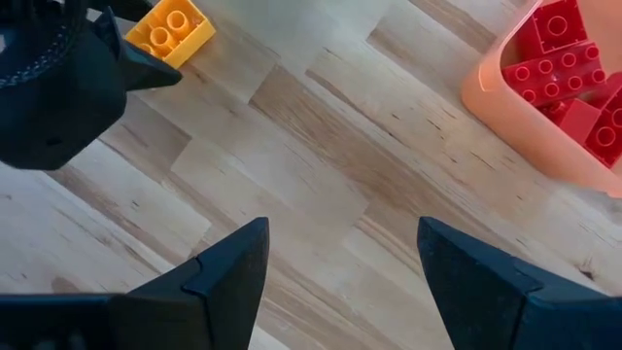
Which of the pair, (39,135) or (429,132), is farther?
(429,132)

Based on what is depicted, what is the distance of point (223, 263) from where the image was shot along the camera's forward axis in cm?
7.1

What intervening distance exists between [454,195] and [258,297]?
0.624ft

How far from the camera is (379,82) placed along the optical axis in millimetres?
238

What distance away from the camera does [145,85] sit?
0.191 m

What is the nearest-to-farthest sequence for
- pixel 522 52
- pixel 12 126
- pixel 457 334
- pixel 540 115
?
pixel 457 334
pixel 12 126
pixel 540 115
pixel 522 52

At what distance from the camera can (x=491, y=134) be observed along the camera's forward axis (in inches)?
9.38

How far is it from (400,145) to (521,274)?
178 millimetres

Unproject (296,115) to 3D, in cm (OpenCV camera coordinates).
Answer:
(-1.5, -4.6, 23.8)

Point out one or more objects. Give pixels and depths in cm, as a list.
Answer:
- orange bin [486,92]: 18.8 cm

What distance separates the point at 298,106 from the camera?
23.8 cm

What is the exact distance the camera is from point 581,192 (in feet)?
0.781

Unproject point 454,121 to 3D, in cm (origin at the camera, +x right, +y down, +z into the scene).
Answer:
(10.4, -4.2, 23.8)

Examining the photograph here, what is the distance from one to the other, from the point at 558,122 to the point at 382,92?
0.118m

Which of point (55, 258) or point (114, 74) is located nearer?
point (114, 74)

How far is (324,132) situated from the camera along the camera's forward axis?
0.238m

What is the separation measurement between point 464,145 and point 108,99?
0.745 ft

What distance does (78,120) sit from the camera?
0.136m
